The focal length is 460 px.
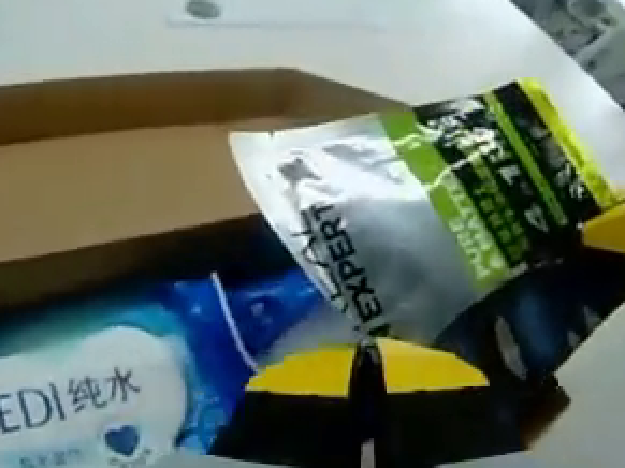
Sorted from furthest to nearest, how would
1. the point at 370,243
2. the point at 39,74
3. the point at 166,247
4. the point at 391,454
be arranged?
1. the point at 39,74
2. the point at 166,247
3. the point at 370,243
4. the point at 391,454

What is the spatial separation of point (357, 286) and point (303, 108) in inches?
9.08

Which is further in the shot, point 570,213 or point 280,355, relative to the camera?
point 280,355

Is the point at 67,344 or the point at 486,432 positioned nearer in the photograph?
the point at 486,432

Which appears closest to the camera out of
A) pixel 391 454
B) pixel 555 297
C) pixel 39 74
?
pixel 391 454

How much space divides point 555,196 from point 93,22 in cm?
41.8

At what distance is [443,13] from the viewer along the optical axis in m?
0.633

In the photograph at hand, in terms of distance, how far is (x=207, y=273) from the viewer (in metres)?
0.218

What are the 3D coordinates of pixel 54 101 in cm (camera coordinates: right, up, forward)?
(-17.5, 7.8, 25.8)

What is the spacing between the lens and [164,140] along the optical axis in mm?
288

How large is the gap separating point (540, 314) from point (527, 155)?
68 millimetres

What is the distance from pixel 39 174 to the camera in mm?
224

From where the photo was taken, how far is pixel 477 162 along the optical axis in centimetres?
17.0

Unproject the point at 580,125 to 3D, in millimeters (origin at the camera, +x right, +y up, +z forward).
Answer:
(390, 145, 563)

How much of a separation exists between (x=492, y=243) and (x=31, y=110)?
28.2cm

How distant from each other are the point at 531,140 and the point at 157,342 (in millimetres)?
188

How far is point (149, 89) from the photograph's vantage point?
0.289 meters

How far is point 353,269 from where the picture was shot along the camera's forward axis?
0.136 m

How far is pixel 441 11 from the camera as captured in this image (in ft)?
2.084

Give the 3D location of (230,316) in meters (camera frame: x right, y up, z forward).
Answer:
(-0.037, -0.038, 0.199)

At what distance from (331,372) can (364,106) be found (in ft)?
0.728

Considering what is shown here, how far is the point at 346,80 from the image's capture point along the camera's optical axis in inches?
17.28
